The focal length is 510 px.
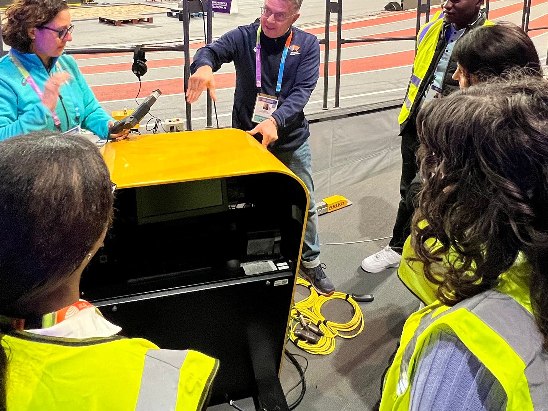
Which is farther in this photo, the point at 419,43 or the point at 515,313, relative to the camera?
the point at 419,43

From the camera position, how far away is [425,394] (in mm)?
790

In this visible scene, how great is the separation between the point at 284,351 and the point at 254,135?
102cm

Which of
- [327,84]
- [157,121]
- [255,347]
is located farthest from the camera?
[327,84]

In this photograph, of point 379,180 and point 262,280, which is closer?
point 262,280

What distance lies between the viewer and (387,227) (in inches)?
141

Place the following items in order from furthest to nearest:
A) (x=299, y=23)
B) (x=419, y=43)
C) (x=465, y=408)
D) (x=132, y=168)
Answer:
(x=299, y=23)
(x=419, y=43)
(x=132, y=168)
(x=465, y=408)

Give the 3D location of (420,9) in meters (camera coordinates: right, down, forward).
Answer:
(1.64, -2.22, 5.59)

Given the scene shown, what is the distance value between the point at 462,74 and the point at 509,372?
1441mm

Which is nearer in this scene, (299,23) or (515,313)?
(515,313)

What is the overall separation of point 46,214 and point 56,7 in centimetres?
171

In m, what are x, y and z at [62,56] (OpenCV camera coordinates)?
(-1.01, -0.71, 2.32)

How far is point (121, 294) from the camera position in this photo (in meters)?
1.66

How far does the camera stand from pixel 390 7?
13.4 metres

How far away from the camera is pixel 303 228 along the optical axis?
180 cm

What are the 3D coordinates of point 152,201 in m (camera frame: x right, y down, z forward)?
(-0.40, -0.02, 1.67)

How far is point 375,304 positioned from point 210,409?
3.65ft

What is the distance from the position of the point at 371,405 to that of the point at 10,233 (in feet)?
6.01

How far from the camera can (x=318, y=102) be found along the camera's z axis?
18.2 feet

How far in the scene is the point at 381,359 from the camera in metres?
2.42

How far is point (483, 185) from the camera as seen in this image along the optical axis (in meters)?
0.82

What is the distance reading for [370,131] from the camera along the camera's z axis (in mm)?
5082

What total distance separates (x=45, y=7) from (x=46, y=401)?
1.83m
